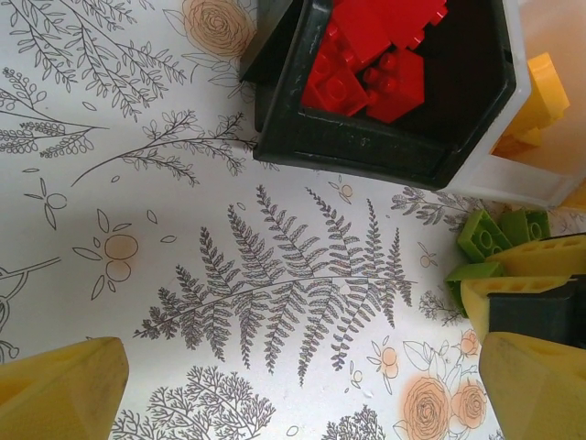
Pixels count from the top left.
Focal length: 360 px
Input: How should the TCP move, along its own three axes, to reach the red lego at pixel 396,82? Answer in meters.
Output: right 0.055, then up 0.054, then forward 0.148
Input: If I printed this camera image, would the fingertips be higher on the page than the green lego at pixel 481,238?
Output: No
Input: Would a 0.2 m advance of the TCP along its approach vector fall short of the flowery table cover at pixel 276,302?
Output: No
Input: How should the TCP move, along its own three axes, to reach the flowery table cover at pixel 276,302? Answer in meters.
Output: left 0.012, then down 0.043, then forward 0.074
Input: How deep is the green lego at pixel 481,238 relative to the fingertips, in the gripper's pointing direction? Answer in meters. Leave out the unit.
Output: 0.155
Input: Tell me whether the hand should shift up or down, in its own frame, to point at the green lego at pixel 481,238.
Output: down
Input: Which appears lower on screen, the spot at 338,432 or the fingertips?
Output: The spot at 338,432
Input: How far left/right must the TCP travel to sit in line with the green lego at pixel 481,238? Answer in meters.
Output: right 0.131
